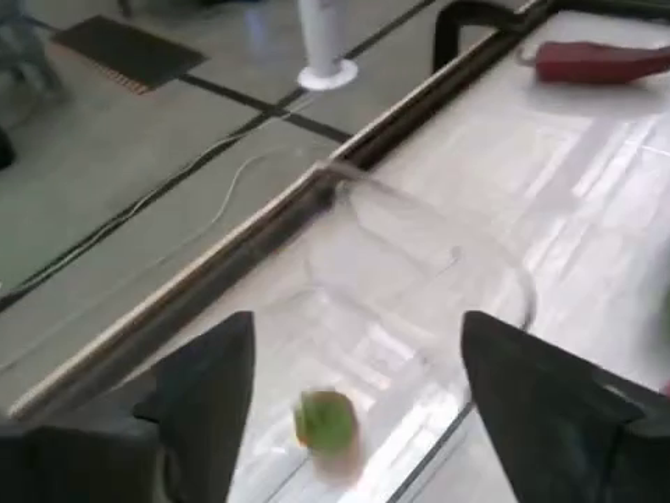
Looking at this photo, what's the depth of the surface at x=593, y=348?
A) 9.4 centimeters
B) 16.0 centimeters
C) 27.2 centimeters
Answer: C
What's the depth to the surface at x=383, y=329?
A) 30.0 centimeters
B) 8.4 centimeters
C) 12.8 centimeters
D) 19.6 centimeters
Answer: A
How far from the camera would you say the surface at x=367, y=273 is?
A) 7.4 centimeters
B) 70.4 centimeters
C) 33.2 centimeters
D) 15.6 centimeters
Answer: C
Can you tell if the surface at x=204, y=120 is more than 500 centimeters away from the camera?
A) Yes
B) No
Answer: B
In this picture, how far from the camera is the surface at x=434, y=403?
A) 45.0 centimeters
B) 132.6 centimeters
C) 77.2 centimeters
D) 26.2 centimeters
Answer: D
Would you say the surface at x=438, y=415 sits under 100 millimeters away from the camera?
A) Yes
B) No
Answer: B
